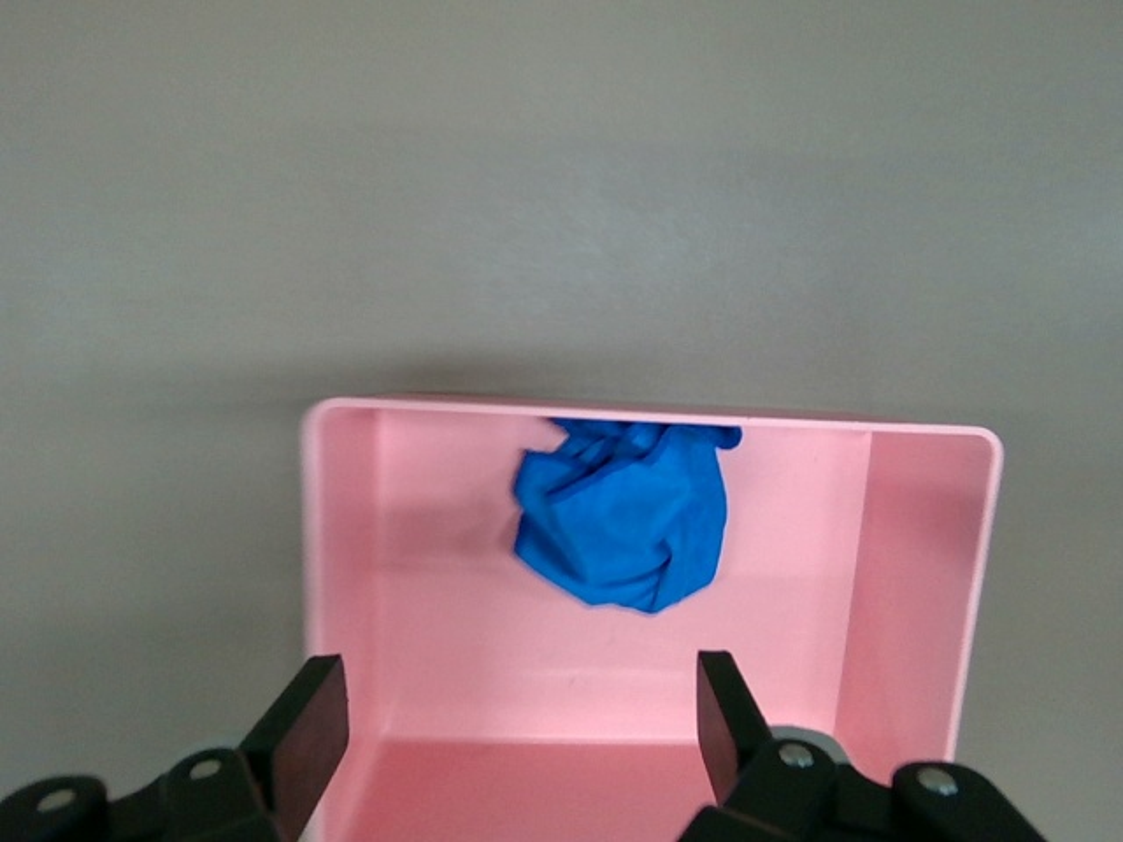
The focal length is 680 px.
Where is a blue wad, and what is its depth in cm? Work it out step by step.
Pixel: (623, 518)
Edge pixels: (522, 511), (725, 521)
Apparent size = sqrt((725 - 522)^2 + (521 - 511)^2) = 203 px
Real size ≈ 11.7 cm
Distance from the camera = focal length * real size / apparent size = 680 * 11.7 / 203 = 39.2 cm
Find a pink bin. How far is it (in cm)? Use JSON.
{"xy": [913, 579], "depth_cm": 37.8}
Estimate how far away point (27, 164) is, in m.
0.362
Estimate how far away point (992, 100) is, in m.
0.392
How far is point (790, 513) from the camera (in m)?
0.423
